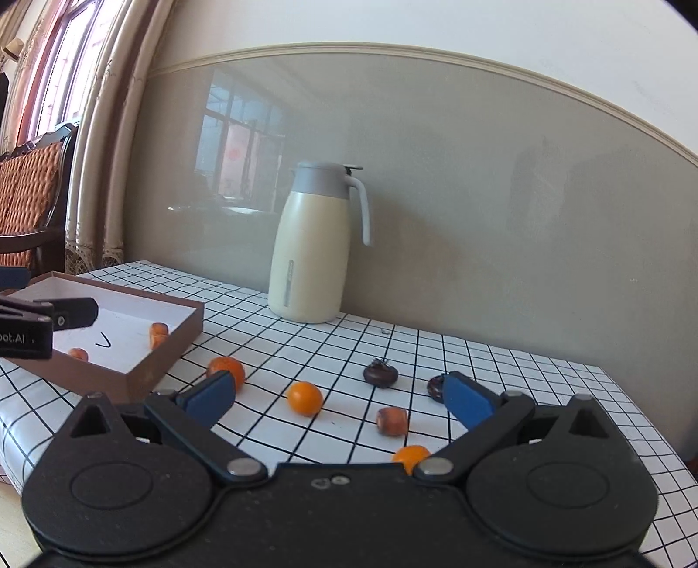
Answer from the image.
Q: Reading the image from its top edge downward, does the cream thermos jug @ [311, 247] come after the small orange fruit @ [304, 397]?
A: no
Q: Suppose a cable pulls the cream thermos jug @ [311, 247] and the small orange fruit @ [304, 397] toward the lens at the same speed. Does the small orange fruit @ [304, 397] arrive first?
A: yes
